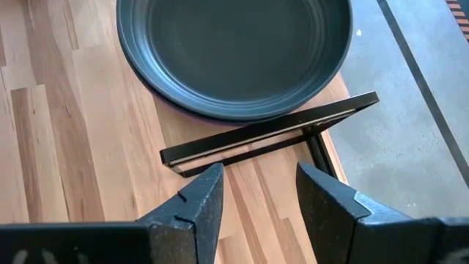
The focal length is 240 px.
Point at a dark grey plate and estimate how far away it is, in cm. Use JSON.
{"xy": [234, 50], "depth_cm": 21.0}
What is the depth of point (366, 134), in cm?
135.6
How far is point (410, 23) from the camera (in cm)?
160.7
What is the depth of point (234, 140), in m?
0.19
